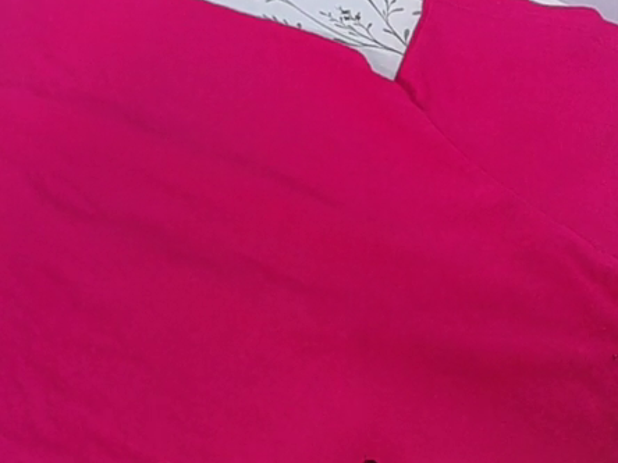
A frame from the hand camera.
As for the point at 345,91 and the point at 599,341, the farther away is the point at 345,91.
As for the point at 212,57 and the point at 436,314, the farther away is the point at 212,57.
As for the point at 466,317 and the point at 279,66, the farther away is the point at 279,66.
